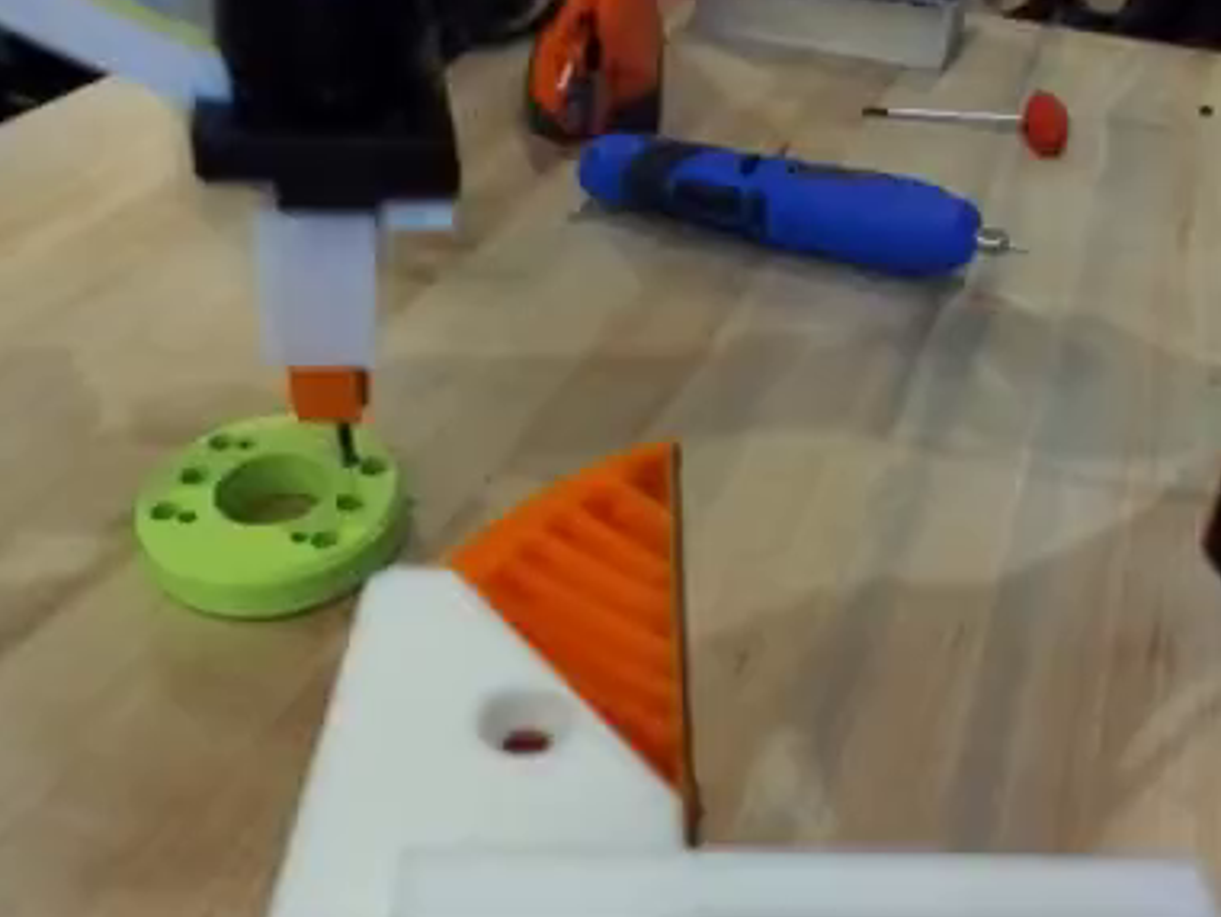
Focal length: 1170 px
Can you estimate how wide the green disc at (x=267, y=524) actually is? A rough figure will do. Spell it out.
eight centimetres

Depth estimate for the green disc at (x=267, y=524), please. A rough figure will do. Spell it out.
forty-two centimetres

